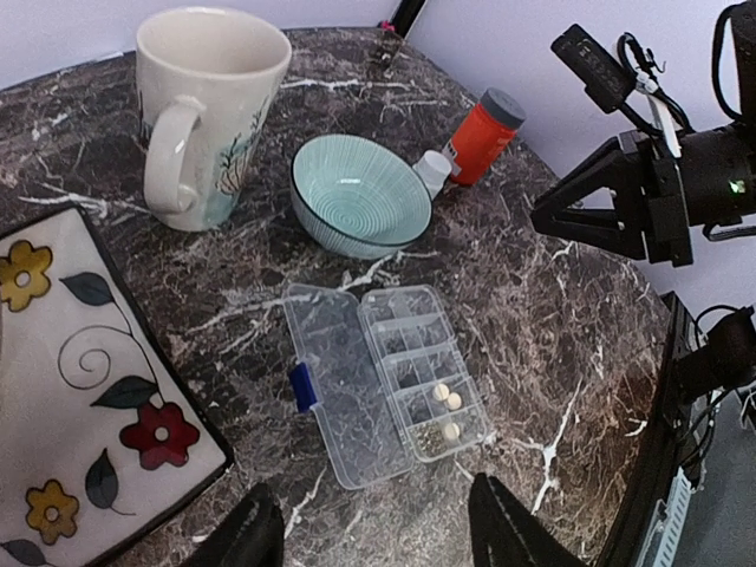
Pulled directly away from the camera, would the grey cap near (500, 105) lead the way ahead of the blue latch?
yes
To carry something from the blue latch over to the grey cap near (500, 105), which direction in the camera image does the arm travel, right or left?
right
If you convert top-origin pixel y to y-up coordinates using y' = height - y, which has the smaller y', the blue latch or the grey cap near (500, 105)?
the blue latch
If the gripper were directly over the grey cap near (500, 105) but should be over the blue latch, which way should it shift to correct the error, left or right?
left
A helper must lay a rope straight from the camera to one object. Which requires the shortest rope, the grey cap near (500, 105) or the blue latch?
the blue latch
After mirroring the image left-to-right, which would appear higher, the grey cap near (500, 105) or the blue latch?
the grey cap
